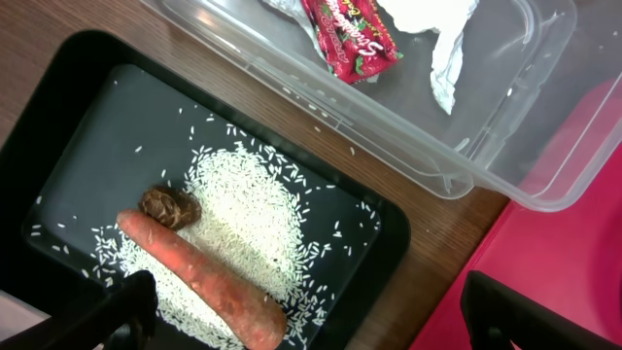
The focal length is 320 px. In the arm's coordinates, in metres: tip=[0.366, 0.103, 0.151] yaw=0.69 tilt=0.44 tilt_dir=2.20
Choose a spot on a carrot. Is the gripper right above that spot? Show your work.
Carrot: at (247, 309)
Going straight down, the gripper lands at: (303, 215)
Error right in the picture ≈ -0.038 m
Error up in the picture ≈ -0.062 m
Picture right, in the arm's axes = (cos(yaw), sin(yaw)) = (cos(0.69), sin(0.69)) = (0.771, 0.637)
Picture up, in the arm's axes = (-sin(yaw), cos(yaw)) = (-0.637, 0.771)
Move = error right × picture right + error up × picture up = -0.038 × (0.771, 0.637) + (-0.062) × (-0.637, 0.771) = (0.010, -0.072) m
New position = tip + move = (0.366, 0.103) + (0.010, -0.072) = (0.376, 0.031) m
Distance to move = √(0.010² + (-0.072)²) = 0.073 m
Lined up (within 0.02 m)? 0.073 ≥ 0.02, so no
